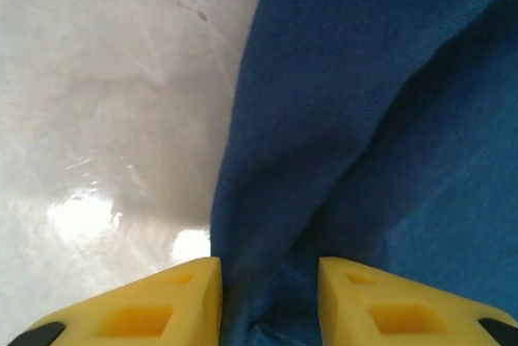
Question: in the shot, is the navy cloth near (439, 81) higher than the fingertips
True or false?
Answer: True.

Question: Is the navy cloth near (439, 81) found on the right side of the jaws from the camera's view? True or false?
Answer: true

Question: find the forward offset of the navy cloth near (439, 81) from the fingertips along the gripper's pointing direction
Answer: That'd be 1.8 cm.

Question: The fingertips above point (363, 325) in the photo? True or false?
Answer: True.

